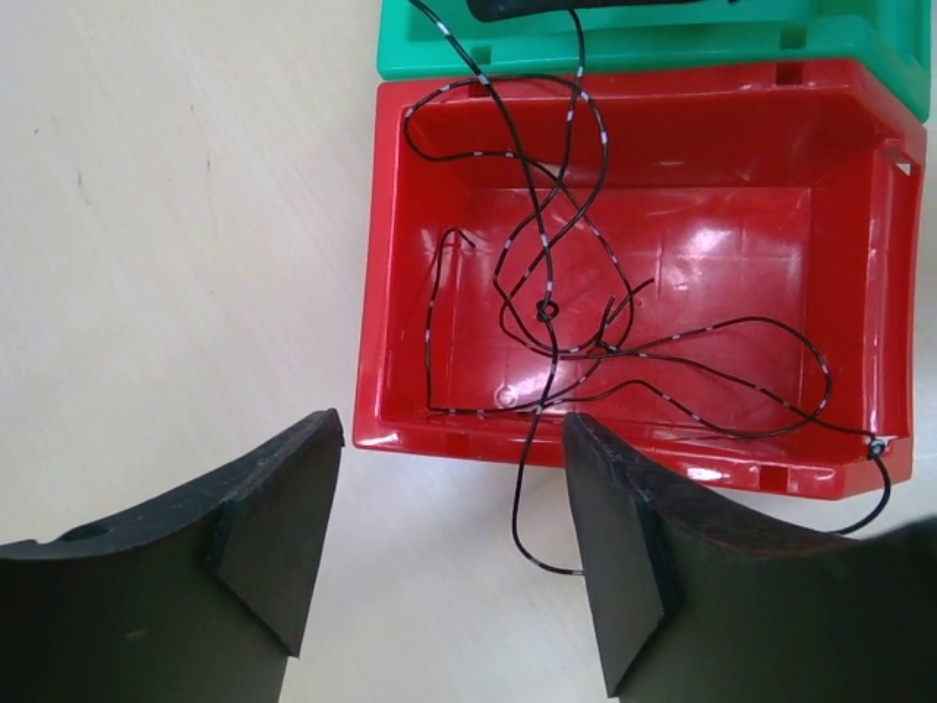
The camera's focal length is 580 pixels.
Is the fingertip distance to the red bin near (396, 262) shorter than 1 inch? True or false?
False
